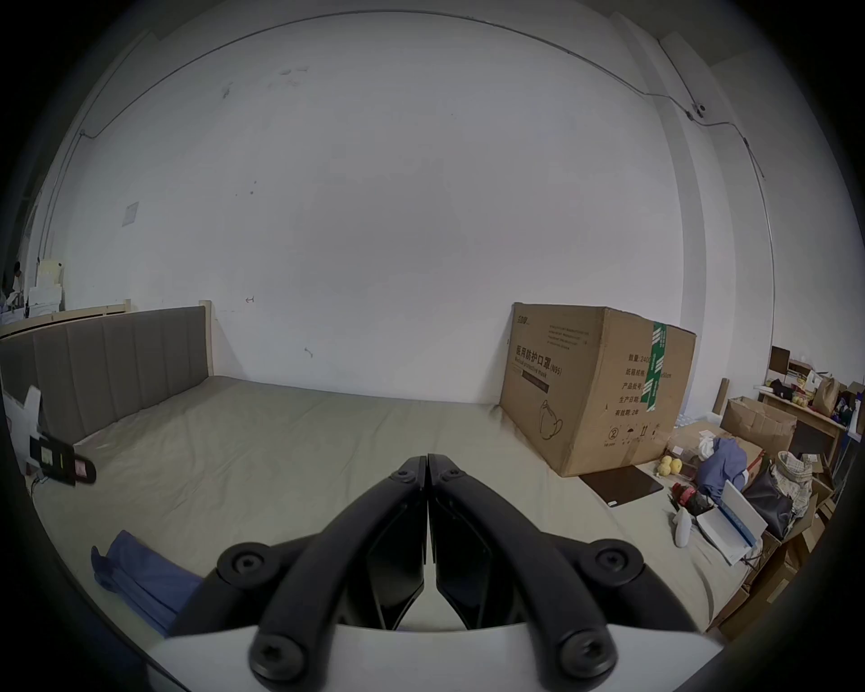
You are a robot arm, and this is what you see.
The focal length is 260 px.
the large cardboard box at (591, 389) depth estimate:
57.3cm
